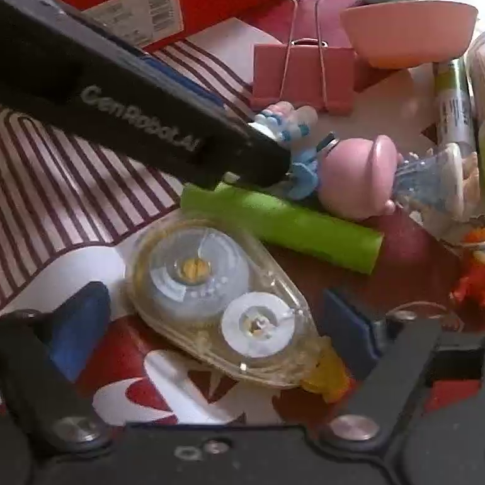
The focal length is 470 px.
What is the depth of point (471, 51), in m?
0.206
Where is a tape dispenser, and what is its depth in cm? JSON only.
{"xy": [222, 302], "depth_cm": 15.0}
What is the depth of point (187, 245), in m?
0.160
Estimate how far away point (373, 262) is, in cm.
15.9
